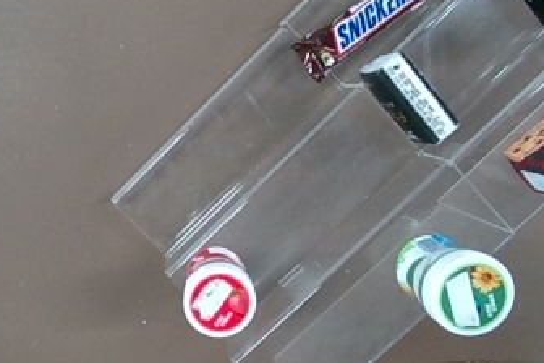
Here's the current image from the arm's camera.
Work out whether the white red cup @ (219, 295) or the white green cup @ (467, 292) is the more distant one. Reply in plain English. The white red cup, by depth.
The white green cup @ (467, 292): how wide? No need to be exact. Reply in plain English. The white green cup @ (467, 292): about 5 centimeters.
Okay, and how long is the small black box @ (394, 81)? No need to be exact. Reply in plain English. Probably 7 centimeters.
